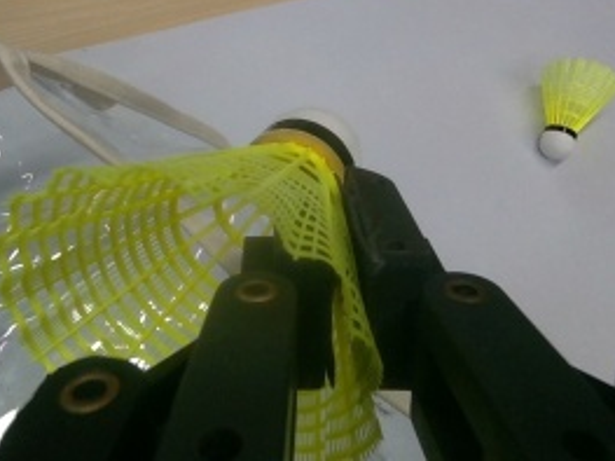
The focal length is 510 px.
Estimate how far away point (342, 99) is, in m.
0.417
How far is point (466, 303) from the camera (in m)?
0.069
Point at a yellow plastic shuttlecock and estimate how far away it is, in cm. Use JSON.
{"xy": [578, 80], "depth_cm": 42.2}
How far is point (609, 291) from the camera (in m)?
0.393
